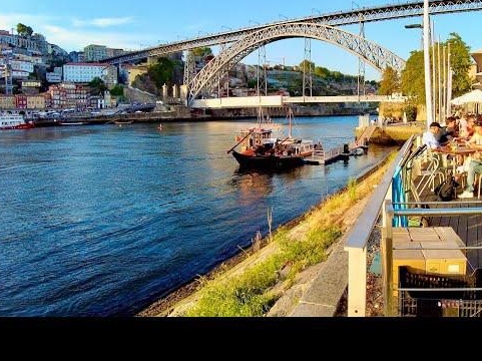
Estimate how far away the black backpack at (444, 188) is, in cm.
492.6
